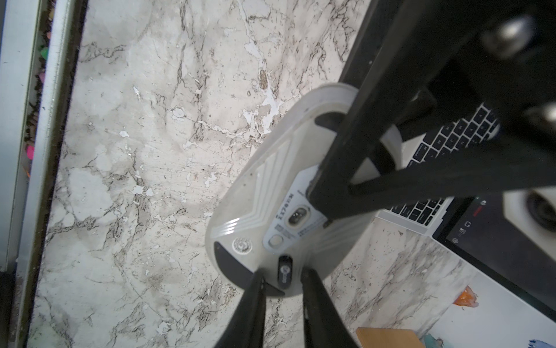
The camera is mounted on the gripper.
Q: How far is the wireless mouse receiver displaced vertically from the end effector's aim, in the end effector frame in centimeters?
A: 1.0 up
